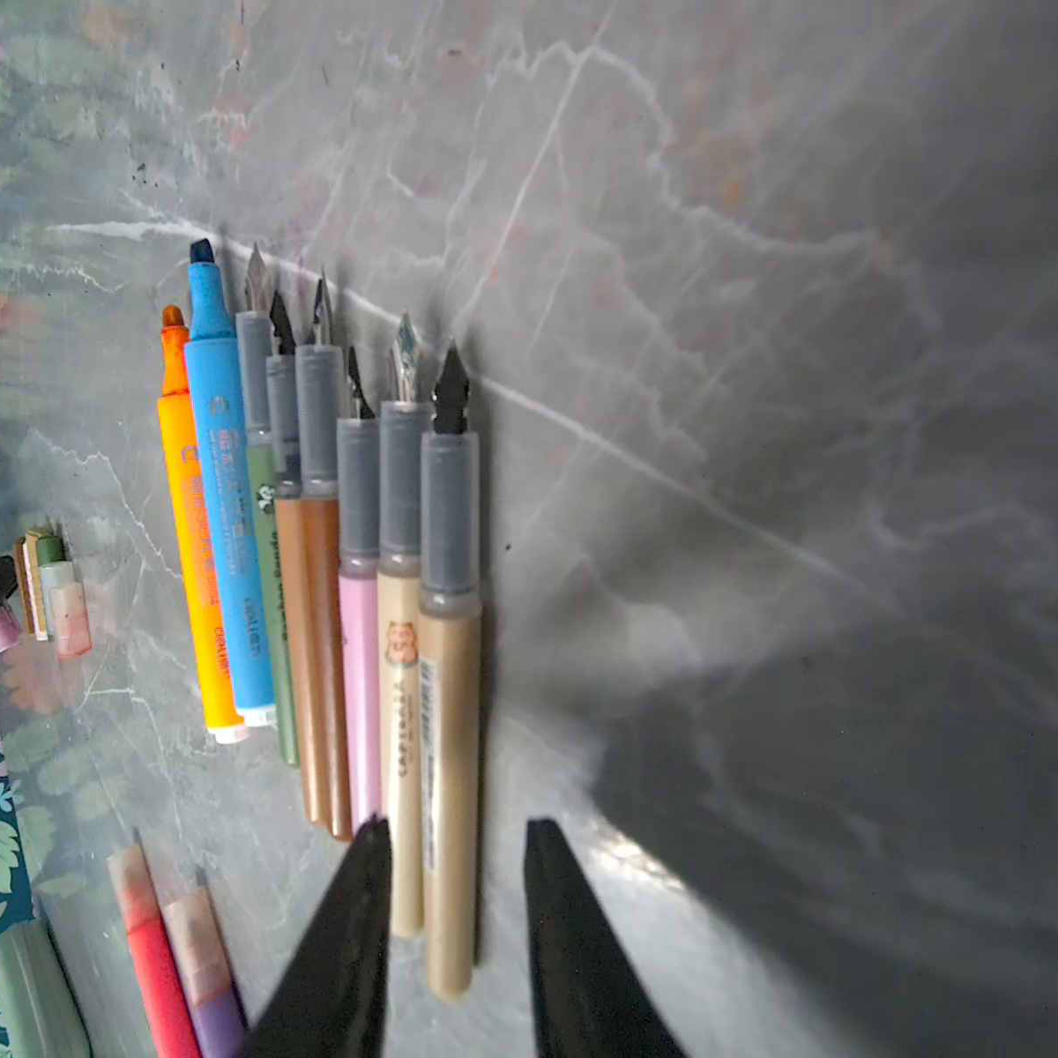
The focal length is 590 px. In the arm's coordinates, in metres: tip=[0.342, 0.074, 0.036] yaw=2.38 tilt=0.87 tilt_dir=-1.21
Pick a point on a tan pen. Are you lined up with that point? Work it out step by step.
Tan pen: pixel (450, 733)
Where the gripper would land, going straight down: (535, 789)
Gap right in the image ≈ -0.013 m
Gap up in the image ≈ 0.008 m
Image right, in the arm's axes = (cos(yaw), sin(yaw)) = (cos(2.38), sin(2.38)) = (-0.724, 0.690)
Image up, in the arm's axes = (-sin(yaw), cos(yaw)) = (-0.690, -0.724)
Move = gap right × image right + gap up × image up = -0.013 × (-0.724, 0.690) + 0.008 × (-0.690, -0.724) = (0.004, -0.015) m
Target = tip + move = (0.342, 0.074) + (0.004, -0.015) = (0.346, 0.059) m
Distance to move = √(0.004² + (-0.015)²) = 0.016 m
Lined up (within 0.02 m)? 0.016 < 0.02, so yes
